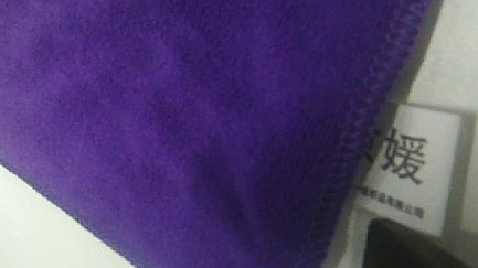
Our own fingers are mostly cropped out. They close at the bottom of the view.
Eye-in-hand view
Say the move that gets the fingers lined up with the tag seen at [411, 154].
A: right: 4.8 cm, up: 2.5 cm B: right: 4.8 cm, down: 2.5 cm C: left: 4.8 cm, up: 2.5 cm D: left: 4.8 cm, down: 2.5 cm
A
